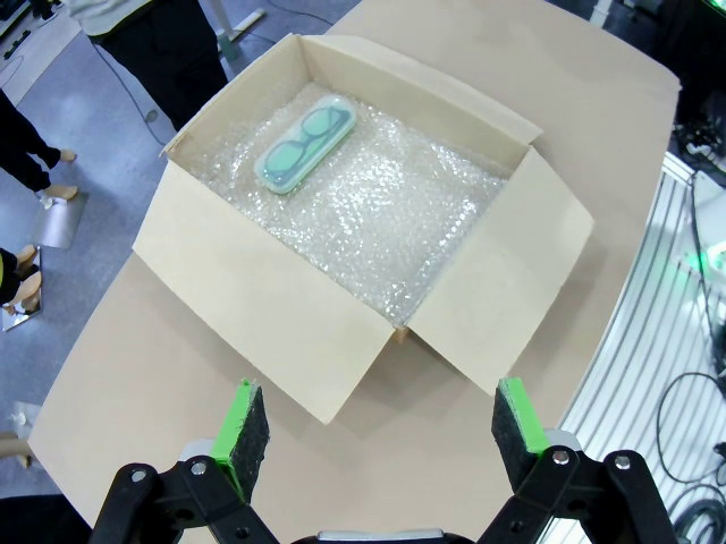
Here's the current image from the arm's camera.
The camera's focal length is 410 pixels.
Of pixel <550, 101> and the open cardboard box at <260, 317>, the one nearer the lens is the open cardboard box at <260, 317>.
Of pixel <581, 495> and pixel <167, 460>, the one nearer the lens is pixel <581, 495>.
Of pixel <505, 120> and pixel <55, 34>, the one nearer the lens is pixel <505, 120>.
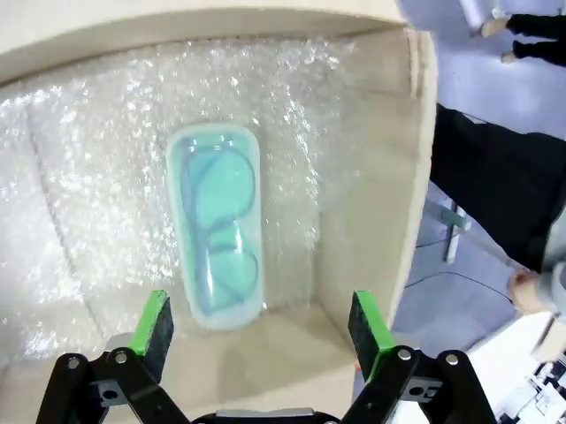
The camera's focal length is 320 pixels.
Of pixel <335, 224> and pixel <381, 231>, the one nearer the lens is pixel <381, 231>.
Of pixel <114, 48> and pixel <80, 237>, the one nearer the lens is pixel <114, 48>.
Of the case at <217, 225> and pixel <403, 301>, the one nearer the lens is the case at <217, 225>.
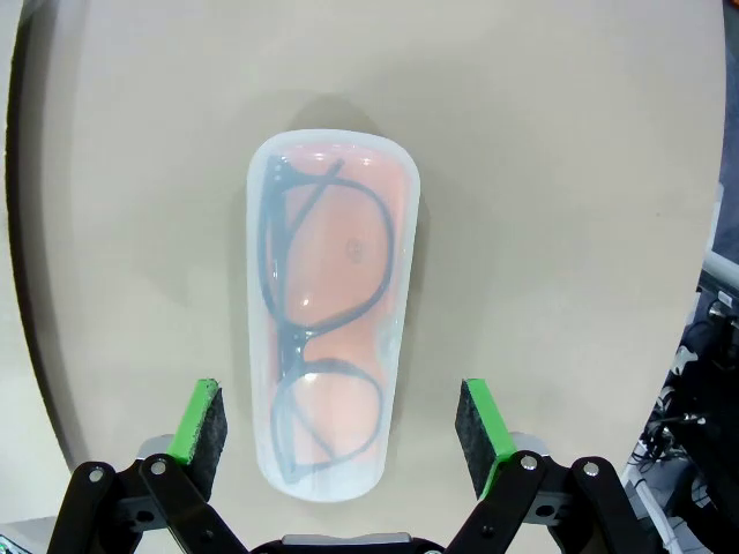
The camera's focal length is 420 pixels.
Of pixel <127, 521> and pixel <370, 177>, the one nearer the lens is pixel <127, 521>.
